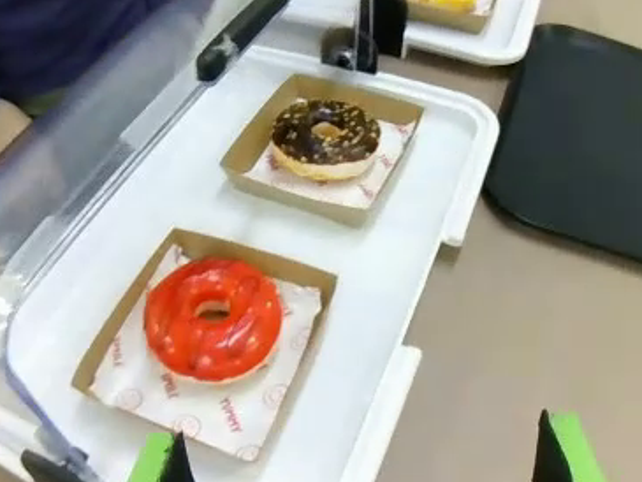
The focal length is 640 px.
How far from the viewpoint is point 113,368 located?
0.408 meters

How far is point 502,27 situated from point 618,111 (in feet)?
0.574

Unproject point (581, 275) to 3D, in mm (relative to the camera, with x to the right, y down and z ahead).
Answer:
(206, 27, 477)

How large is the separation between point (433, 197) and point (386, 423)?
215 millimetres

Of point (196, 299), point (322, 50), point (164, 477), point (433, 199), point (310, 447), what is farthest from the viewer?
point (322, 50)

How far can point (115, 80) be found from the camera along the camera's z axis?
0.336 m

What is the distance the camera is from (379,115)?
57.5cm

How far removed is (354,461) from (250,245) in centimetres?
19.4

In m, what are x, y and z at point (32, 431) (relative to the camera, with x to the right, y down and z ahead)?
(-0.184, 0.122, 0.366)

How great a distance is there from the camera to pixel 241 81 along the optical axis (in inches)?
24.11

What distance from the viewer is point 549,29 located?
2.304ft

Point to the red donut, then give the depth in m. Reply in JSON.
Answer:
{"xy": [215, 319], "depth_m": 0.434}

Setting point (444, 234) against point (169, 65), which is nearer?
point (169, 65)

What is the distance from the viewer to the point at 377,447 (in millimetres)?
360

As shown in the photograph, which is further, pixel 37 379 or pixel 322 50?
pixel 322 50

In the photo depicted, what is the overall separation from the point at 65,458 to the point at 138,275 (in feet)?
0.505

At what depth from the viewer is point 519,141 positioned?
578mm

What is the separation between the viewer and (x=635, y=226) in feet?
1.679
